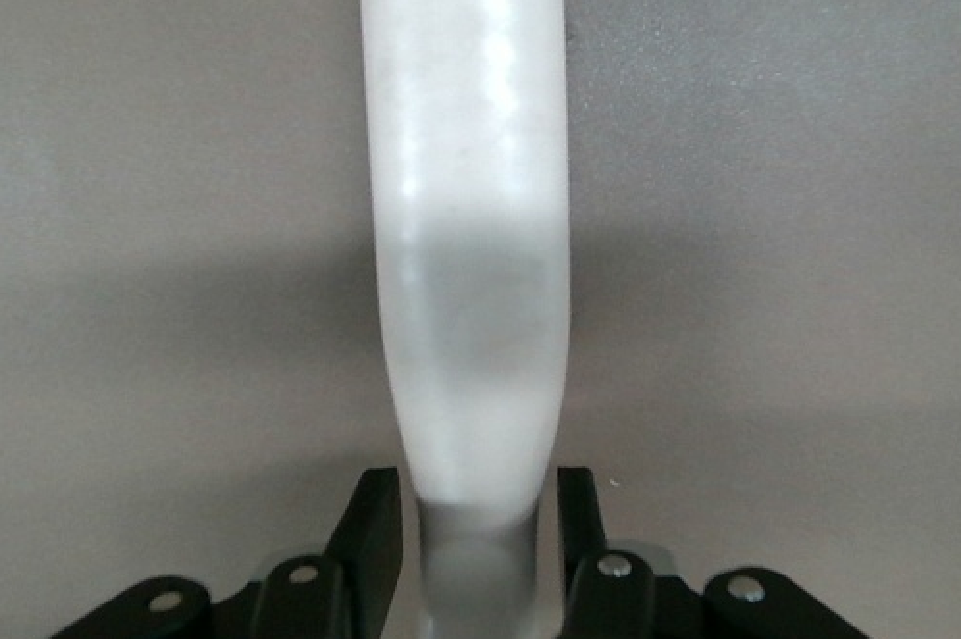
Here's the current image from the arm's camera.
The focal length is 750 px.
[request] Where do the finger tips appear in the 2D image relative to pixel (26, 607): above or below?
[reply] above
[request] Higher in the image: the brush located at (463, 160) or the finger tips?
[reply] the brush located at (463, 160)
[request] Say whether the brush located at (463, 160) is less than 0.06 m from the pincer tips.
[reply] no
